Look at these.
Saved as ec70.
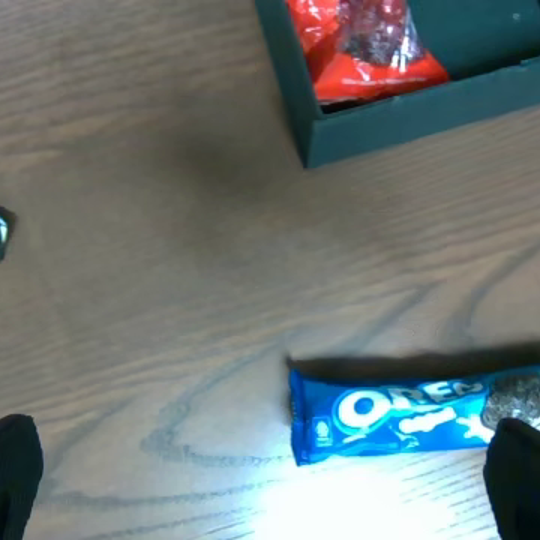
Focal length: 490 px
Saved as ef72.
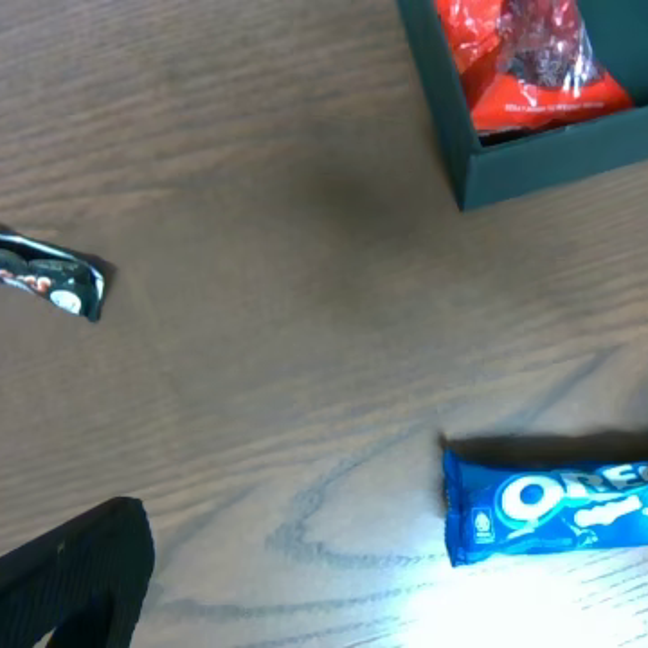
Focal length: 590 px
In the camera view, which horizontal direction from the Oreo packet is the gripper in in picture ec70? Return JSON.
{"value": "left"}
